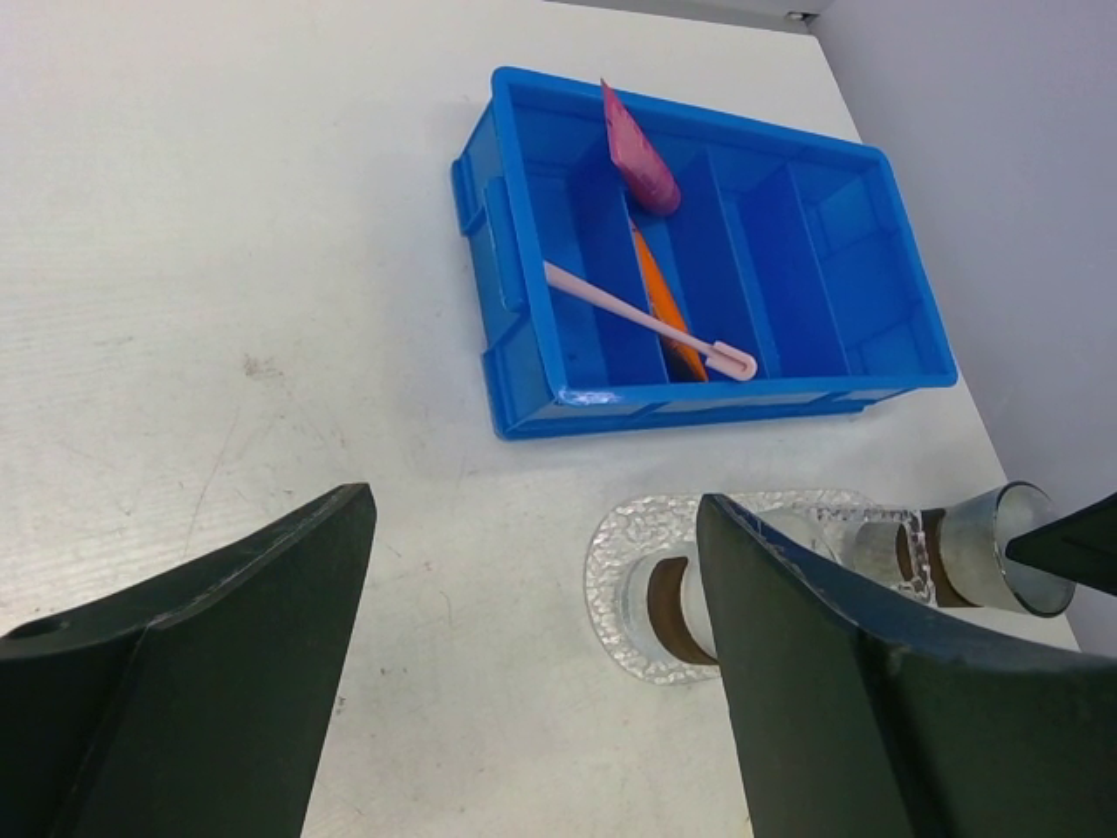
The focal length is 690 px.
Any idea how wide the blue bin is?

That'd be about 20.6 cm.

